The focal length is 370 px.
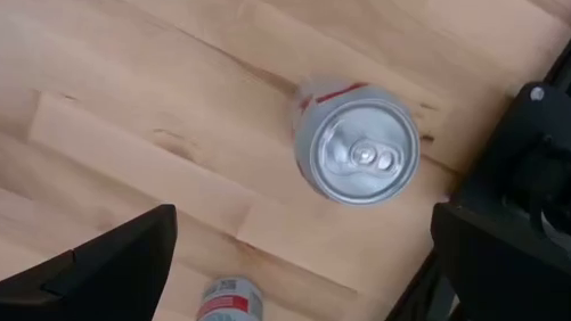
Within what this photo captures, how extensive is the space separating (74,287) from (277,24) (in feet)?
0.833

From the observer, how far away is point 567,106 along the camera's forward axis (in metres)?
0.279

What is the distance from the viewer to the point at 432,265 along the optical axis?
0.323 m

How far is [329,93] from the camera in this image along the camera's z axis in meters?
0.186

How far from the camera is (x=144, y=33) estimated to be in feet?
0.911

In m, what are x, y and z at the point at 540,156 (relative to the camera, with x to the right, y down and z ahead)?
(0.178, -0.003, 0.262)

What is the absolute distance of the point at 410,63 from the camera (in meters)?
0.292

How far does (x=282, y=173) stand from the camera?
31.0 cm

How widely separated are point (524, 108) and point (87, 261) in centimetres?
30.7

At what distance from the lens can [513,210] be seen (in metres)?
0.300

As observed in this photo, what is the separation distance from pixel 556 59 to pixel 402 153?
8.24 inches

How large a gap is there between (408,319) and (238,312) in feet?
0.480

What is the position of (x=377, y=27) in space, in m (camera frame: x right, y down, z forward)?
(0.071, -0.102, 0.284)

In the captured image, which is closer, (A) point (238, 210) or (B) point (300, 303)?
(A) point (238, 210)

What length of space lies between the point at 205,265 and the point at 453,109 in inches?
9.78

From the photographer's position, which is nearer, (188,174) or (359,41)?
(359,41)

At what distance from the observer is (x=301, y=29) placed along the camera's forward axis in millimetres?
281

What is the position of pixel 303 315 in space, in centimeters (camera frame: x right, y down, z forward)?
(1.7, 14.4, 34.7)

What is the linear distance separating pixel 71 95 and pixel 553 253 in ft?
1.036

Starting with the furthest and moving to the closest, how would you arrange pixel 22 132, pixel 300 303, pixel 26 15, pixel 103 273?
pixel 300 303 > pixel 22 132 > pixel 26 15 > pixel 103 273

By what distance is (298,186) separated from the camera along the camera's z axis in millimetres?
314

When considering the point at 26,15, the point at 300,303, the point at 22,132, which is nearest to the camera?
the point at 26,15

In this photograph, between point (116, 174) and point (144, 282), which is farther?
point (116, 174)
